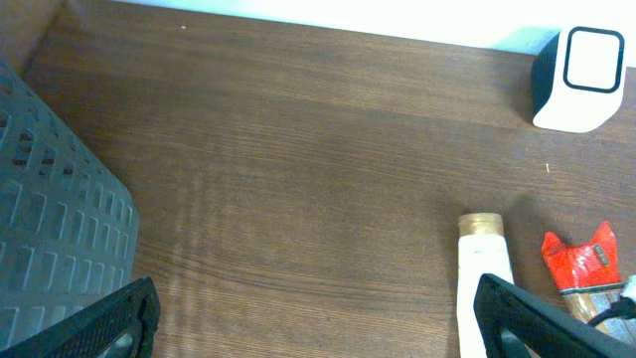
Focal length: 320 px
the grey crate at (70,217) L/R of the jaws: left
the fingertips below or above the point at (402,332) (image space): above
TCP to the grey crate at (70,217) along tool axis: 15.2 centimetres
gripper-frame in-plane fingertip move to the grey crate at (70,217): 20.6 centimetres left, 7.2 centimetres down
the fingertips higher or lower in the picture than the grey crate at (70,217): lower
